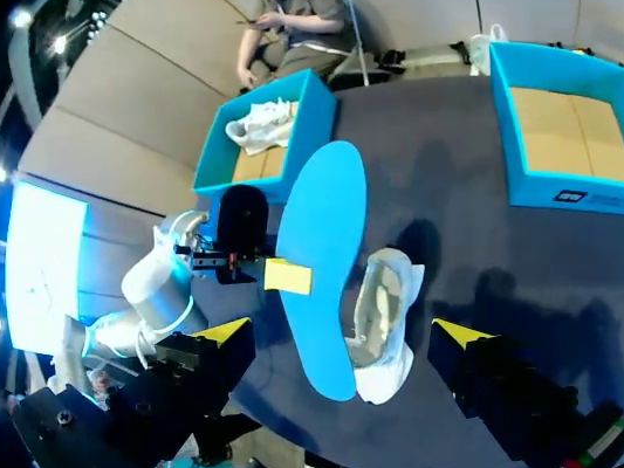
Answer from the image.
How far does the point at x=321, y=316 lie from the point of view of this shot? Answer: 0.196 meters
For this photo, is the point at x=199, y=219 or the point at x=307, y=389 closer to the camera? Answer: The point at x=199, y=219
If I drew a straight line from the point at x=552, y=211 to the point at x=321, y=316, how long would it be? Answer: 0.446 meters
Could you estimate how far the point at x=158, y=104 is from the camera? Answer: 1.700 meters
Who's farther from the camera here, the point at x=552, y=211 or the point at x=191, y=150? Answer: The point at x=191, y=150
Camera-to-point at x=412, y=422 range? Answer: 0.352 meters
